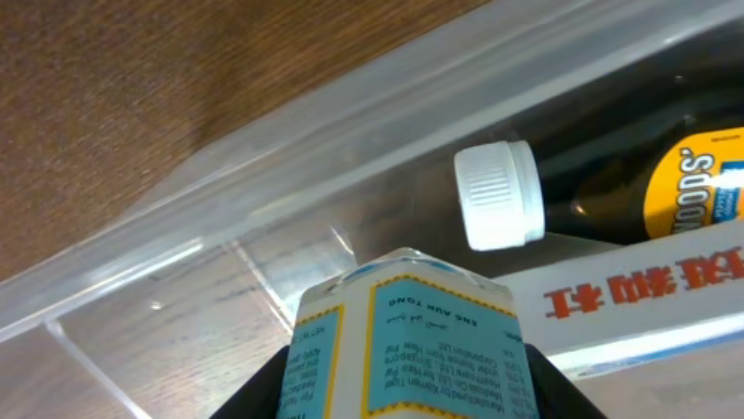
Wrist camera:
Tell me the distance from the viewpoint to the container at 98,353.
=> It's roughly 202 mm from the lens.
From the container at 98,353, how far is the white cap at 496,172?
=> Around 185 mm.
The white cap less wide than 40 mm? True or false?
=> true
